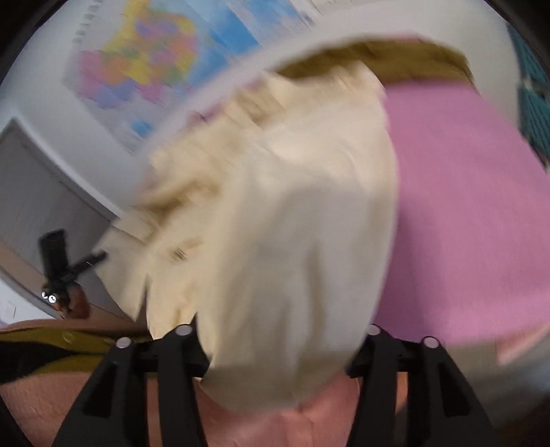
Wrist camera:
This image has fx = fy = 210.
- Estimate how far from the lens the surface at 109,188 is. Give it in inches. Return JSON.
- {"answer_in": 43.7}
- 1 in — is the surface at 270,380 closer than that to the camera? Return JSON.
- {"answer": false}
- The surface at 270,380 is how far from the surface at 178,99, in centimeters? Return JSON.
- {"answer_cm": 80.2}
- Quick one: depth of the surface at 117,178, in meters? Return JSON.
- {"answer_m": 1.006}
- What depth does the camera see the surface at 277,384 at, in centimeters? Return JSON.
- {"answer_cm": 8.1}
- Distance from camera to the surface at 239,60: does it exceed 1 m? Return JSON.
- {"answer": false}
